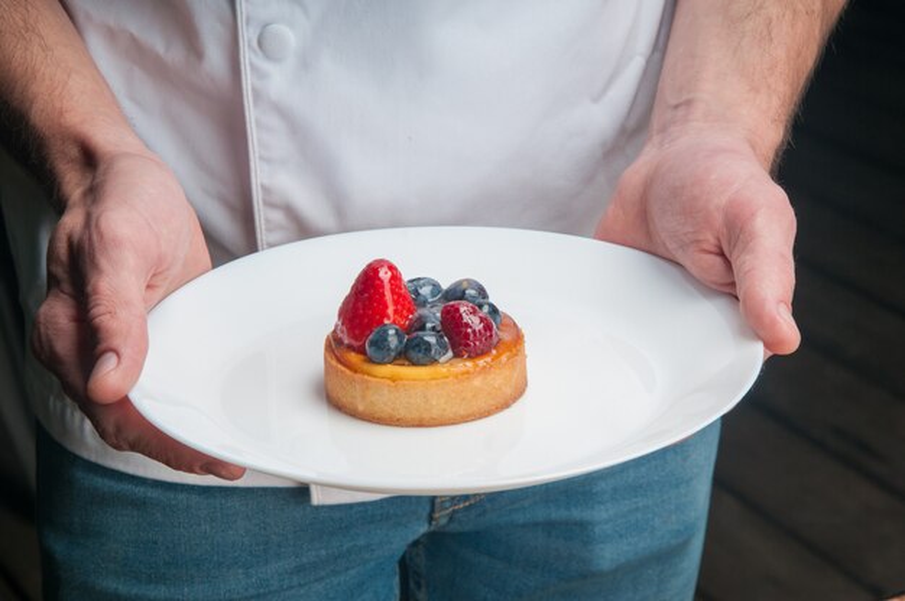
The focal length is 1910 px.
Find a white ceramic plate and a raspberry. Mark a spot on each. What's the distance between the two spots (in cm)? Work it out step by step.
White ceramic plate: at (551, 285), depth ≈ 82.5 cm
Raspberry: at (467, 328), depth ≈ 78.5 cm
Gap in the image plane ≈ 4.1 cm
Depth gap = 82.5 − 78.5 = 4.0 cm
Total distance = √(gap in the image plane² + depth gap²) = √(4.1² + 4.0²) = 5.7 cm
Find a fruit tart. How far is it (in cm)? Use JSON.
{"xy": [421, 351], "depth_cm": 78.8}
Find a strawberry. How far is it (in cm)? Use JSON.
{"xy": [373, 304], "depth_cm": 77.2}
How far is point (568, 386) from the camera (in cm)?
77.4
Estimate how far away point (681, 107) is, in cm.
84.3
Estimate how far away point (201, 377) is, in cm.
75.6
